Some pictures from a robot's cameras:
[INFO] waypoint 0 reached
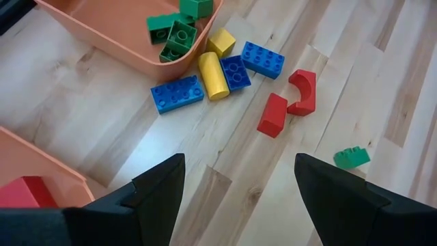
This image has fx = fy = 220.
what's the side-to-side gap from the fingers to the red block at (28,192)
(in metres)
The TCP must translate sideways to align with the red block at (28,192), by 0.208 m to the left.
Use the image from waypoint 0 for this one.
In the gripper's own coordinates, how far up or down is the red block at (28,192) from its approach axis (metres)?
In the end effector frame, the vertical misalignment between the approach axis and the red block at (28,192) is 0.087 m down.
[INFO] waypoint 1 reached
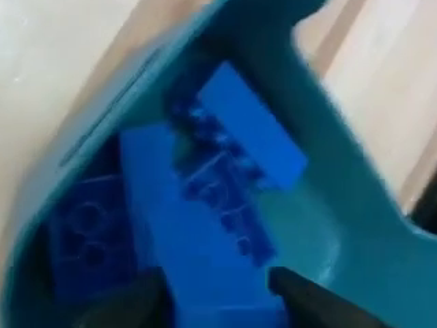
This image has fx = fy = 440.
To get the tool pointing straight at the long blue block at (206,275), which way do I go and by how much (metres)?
The sideways and vertical offset from the gripper's axis to the long blue block at (206,275) is 0.003 m to the left and 0.011 m up.
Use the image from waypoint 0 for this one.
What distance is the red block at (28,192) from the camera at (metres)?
In camera coordinates, the red block at (28,192) has a depth of 0.225 m.
